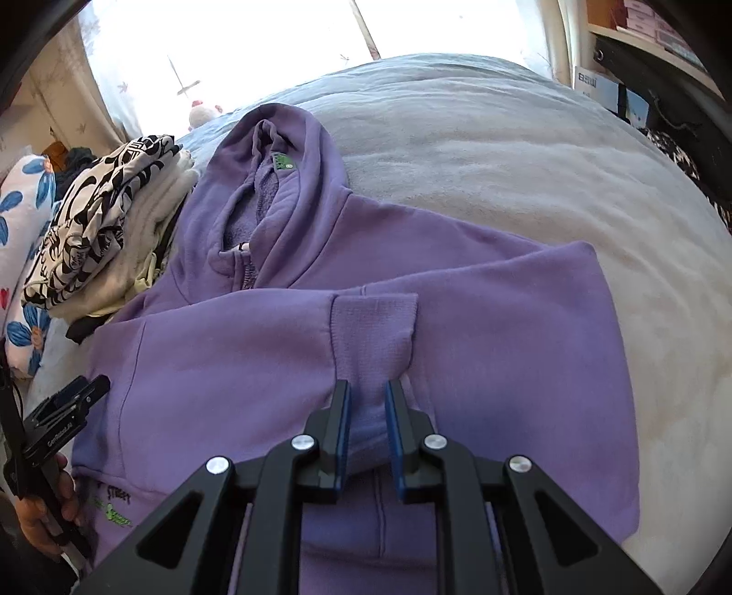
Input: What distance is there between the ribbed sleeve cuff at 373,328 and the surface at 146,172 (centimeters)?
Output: 36.2 cm
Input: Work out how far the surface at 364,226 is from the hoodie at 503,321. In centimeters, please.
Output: 12.1 cm
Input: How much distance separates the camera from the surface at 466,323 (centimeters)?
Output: 15.3 cm
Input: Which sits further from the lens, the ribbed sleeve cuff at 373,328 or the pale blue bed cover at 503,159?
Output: the pale blue bed cover
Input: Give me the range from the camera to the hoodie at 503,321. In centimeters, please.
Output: 14.9 cm
